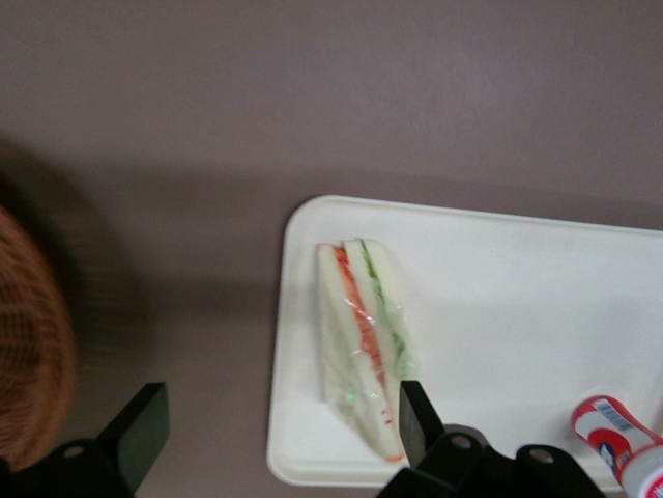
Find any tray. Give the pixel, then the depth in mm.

[497, 270], 332 mm

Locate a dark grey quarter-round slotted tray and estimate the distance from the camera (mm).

I don't see the dark grey quarter-round slotted tray anywhere in the frame.

